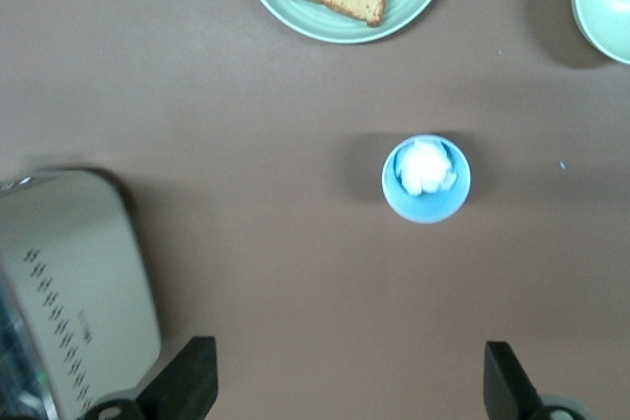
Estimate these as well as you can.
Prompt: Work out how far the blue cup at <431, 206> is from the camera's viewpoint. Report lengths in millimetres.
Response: 432 millimetres

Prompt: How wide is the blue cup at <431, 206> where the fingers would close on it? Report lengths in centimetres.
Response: 8.2 centimetres

